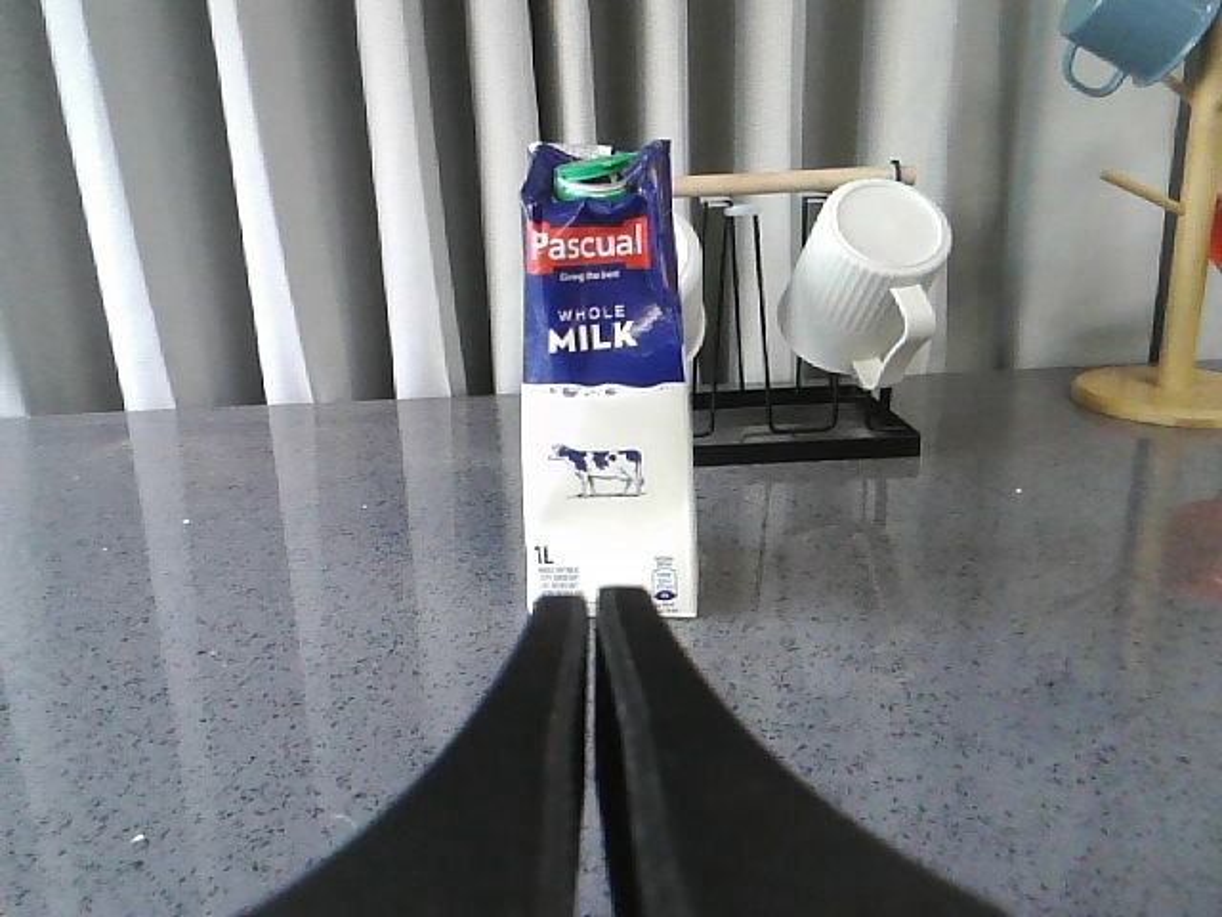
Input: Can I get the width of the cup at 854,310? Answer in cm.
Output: 8.2 centimeters
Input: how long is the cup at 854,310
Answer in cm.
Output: 11.7 centimeters
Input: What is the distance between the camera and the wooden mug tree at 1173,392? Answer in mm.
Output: 668 millimeters
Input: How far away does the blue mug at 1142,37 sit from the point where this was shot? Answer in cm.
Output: 59.3 centimeters
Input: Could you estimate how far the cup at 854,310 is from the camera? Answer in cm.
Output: 54.4 centimeters
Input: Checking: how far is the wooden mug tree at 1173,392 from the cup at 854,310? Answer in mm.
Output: 288 millimeters
